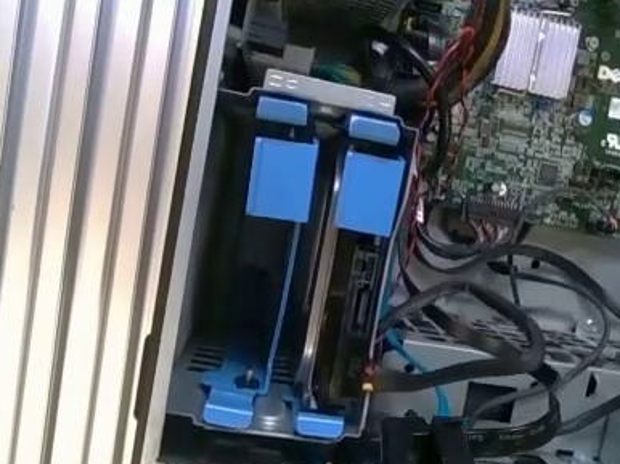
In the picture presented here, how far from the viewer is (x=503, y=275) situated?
364mm

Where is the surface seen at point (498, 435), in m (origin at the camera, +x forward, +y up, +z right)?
(0.274, -0.091, 0.084)

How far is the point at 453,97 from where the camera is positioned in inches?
11.42

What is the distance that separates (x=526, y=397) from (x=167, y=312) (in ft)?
0.56

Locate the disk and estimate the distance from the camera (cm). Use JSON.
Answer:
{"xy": [358, 276], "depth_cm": 22.1}

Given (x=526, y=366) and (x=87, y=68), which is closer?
(x=526, y=366)

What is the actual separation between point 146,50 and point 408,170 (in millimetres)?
204

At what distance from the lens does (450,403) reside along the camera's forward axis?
0.908 feet

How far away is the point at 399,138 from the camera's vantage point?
0.684ft

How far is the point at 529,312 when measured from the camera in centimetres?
37.3

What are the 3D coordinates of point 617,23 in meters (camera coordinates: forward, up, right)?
(0.349, 0.119, 0.175)

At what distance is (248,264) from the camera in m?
0.35

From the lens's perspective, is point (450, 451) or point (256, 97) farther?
point (256, 97)

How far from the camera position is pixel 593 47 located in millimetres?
348

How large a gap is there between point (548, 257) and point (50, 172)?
283mm

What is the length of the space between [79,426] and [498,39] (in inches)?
11.87

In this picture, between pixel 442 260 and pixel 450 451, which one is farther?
pixel 442 260

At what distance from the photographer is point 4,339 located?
14.12 inches
